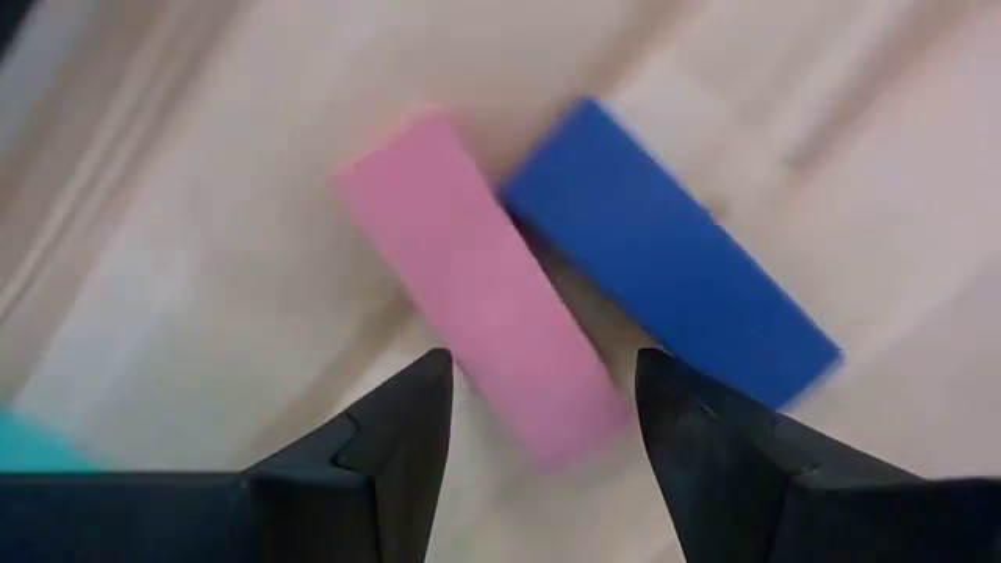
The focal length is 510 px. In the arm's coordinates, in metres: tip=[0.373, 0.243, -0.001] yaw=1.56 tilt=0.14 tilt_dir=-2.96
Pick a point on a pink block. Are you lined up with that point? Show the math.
Pink block: at (470, 282)
Going straight down, the gripper lands at: (550, 374)
Gap right in the image ≈ -0.016 m
Gap up in the image ≈ 0.022 m
Image right, in the arm's axes = (cos(yaw), sin(yaw)) = (cos(1.56), sin(1.56)) = (0.011, 1.000)
Image up, in the arm's axes = (-sin(yaw), cos(yaw)) = (-1.000, 0.011)
Move = gap right × image right + gap up × image up = -0.016 × (0.011, 1.000) + 0.022 × (-1.000, 0.011) = (-0.022, -0.016) m
Goal = tip + move = (0.373, 0.243) + (-0.022, -0.016) = (0.351, 0.227) m
Distance to move = √((-0.022)² + (-0.016)²) = 0.027 m
Lined up (within 0.02 m)? 0.027 ≥ 0.02, so no
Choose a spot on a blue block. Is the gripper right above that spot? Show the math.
Blue block: at (665, 274)
Going straight down, the gripper lands at: (550, 374)
Gap right in the image ≈ 0.020 m
Gap up in the image ≈ 0.024 m
Image right, in the arm's axes = (cos(yaw), sin(yaw)) = (cos(1.56), sin(1.56)) = (0.011, 1.000)
Image up, in the arm's axes = (-sin(yaw), cos(yaw)) = (-1.000, 0.011)
Move = gap right × image right + gap up × image up = 0.020 × (0.011, 1.000) + 0.024 × (-1.000, 0.011) = (-0.024, 0.020) m
Goal = tip + move = (0.373, 0.243) + (-0.024, 0.020) = (0.349, 0.263) m
Distance to move = √((-0.024)² + 0.020²) = 0.031 m
Lined up (within 0.02 m)? 0.031 ≥ 0.02, so no
